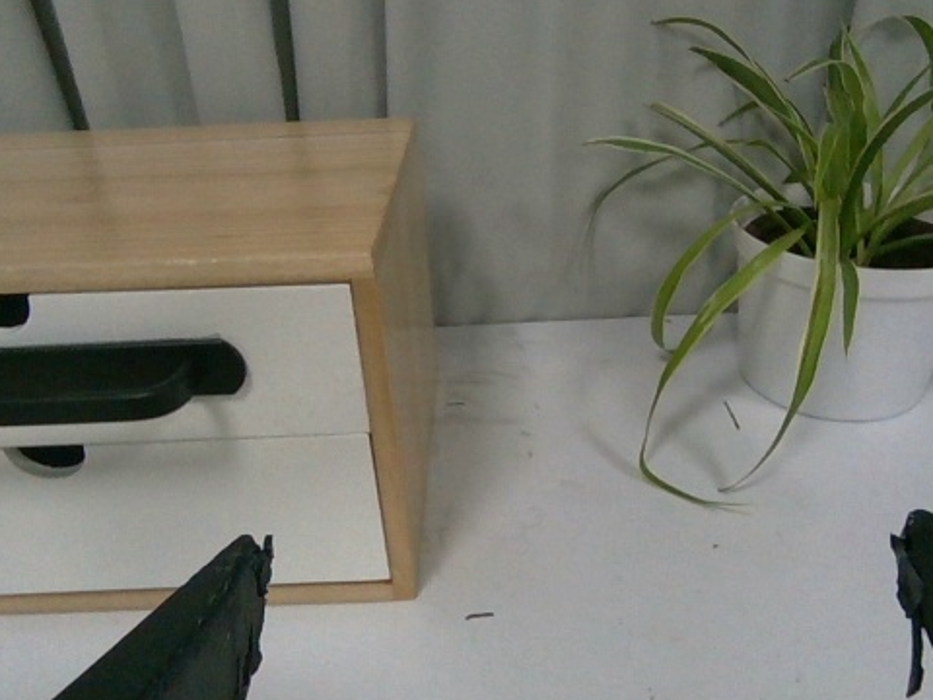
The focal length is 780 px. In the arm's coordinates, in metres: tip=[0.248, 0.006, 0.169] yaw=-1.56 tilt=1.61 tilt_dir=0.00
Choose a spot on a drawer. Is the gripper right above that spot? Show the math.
Drawer: pixel (302, 347)
Going straight down, the gripper lands: below the image
Error right in the image ≈ -0.093 m
Error up in the image ≈ 0.236 m
Image right, in the arm's axes = (cos(yaw), sin(yaw)) = (cos(-1.56), sin(-1.56)) = (0.011, -1.000)
Image up, in the arm's axes = (-sin(yaw), cos(yaw)) = (1.000, 0.011)
Move = error right × image right + error up × image up = -0.093 × (0.011, -1.000) + 0.236 × (1.000, 0.011) = (0.235, 0.096) m
Target = tip + move = (0.248, 0.006) + (0.235, 0.096) = (0.483, 0.102) m
Length of the move = √(0.235² + 0.096²) = 0.254 m
Lined up (within 0.02 m)? 0.254 ≥ 0.02, so no
